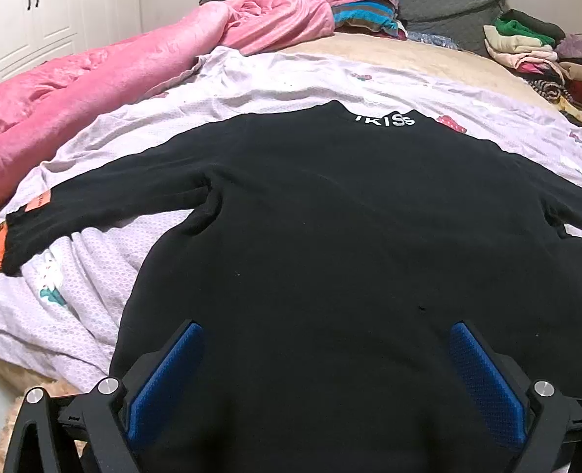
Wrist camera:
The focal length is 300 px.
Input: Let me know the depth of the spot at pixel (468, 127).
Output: 431 millimeters
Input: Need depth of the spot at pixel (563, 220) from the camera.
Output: 253 millimeters
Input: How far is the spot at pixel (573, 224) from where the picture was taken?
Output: 249 millimeters
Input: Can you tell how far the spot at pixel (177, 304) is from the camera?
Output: 168 millimeters
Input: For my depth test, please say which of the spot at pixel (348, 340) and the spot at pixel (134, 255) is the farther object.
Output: The spot at pixel (134, 255)
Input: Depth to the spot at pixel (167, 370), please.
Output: 85 millimeters
